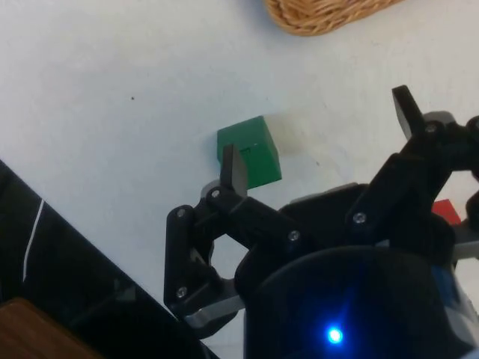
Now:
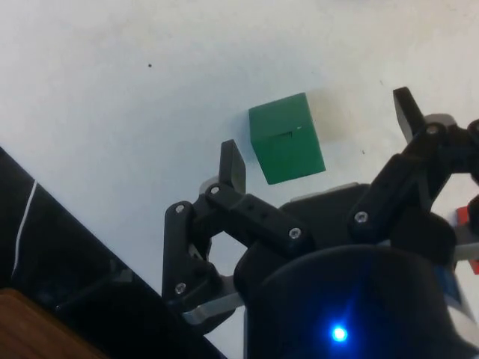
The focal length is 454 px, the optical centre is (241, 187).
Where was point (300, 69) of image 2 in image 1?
[256, 97]
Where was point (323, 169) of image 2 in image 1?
[279, 178]
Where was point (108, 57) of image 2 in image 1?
[98, 93]
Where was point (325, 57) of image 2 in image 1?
[276, 87]
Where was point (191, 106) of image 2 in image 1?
[169, 130]
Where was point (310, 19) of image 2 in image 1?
[260, 57]
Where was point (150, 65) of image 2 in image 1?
[132, 98]
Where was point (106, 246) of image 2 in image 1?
[103, 254]
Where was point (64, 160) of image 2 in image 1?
[65, 179]
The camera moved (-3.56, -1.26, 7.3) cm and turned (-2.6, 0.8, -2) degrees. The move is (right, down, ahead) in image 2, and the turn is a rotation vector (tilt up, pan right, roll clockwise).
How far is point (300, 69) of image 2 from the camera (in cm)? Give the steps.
In image 1: (256, 97)
Lens distortion: small
Without the rotation = (256, 97) rotated by (2.6, -0.8, 2) degrees = (253, 76)
Shift in x = 253 - 300 = -47 px
Pixels from centre = 253 - 241 = 12 px
Depth = (focal length * move right - pixels from centre * move ahead) / shift = (454 * (-3.56) - 12 * 7.3) / (-47) = (-1616.24 - 87.6) / (-47) = -1703.84 / (-47) = 36.3 cm
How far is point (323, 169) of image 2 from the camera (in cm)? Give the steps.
In image 1: (279, 178)
Lens distortion: small
Without the rotation = (279, 178) rotated by (2.6, -0.8, 2) degrees = (273, 159)
Shift in x = 273 - 323 = -50 px
Pixels from centre = 273 - 241 = 32 px
Depth = (focal length * move right - pixels from centre * move ahead) / shift = (454 * (-3.56) - 32 * 7.3) / (-50) = (-1616.24 - 233.6) / (-50) = -1849.84 / (-50) = 37.0 cm
